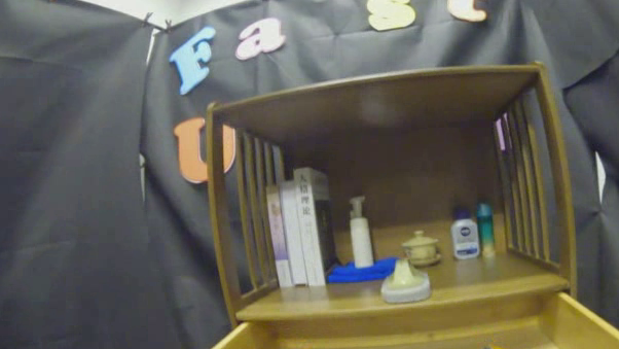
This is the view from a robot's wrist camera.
Of the surface at 592,258 and the surface at 250,303, the lower depth value goes to the surface at 250,303.
The distance from the camera to the surface at 467,70 comes out to 458 mm.
The distance between the lens and the surface at 500,218 is 691 mm.
From the viewpoint of this photo, the surface at 139,343 is 1024 mm away.
From the viewpoint of this photo, the surface at 297,111 is 620 mm away.
From where the picture was taken, the surface at 431,230 is about 742 mm away.
